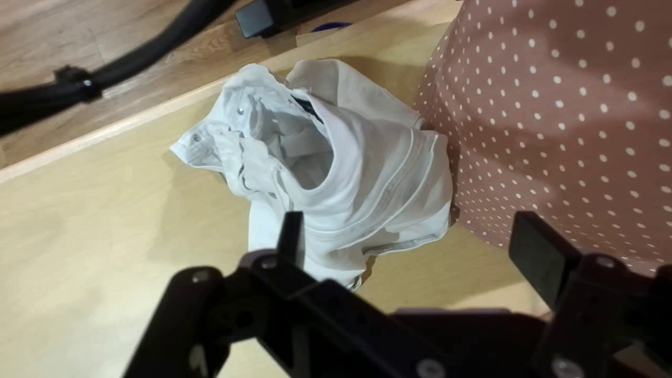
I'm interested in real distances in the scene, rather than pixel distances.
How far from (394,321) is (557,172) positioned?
22.6cm

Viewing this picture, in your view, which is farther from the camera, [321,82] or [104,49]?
[104,49]

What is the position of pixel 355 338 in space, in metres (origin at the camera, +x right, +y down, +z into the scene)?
(0.004, 0.031, 0.079)

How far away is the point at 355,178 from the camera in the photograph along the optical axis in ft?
0.781

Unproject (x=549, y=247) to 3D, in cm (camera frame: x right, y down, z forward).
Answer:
(7.3, 2.0, 13.2)

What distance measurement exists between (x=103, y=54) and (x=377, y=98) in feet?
2.875

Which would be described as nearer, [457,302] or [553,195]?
[553,195]

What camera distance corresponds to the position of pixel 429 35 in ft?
1.832

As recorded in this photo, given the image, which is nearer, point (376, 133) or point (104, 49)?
point (376, 133)

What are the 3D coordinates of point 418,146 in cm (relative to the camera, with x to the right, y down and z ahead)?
(6.0, -3.3, 28.7)

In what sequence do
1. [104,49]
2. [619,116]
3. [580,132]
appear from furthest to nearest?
[104,49], [580,132], [619,116]

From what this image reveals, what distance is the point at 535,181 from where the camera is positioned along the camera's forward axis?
0.950 feet

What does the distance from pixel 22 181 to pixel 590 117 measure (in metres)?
0.661

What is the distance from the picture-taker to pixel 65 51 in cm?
98.7

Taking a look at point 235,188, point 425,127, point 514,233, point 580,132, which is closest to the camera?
point 514,233

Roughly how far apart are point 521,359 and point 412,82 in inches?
20.18

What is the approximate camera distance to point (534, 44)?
0.725ft

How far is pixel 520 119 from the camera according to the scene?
263 millimetres

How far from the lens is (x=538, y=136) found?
0.844ft

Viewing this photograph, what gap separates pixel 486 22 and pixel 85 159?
53.6cm

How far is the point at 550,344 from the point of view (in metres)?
0.075

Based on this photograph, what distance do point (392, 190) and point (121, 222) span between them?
42.1 centimetres

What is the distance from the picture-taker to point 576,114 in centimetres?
21.8
